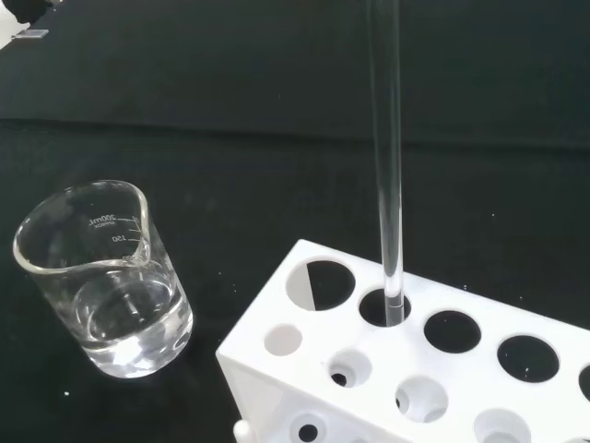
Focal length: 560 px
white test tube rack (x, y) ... (442, 370)
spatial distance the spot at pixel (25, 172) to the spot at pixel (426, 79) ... 37 cm
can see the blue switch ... no
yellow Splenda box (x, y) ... not in view
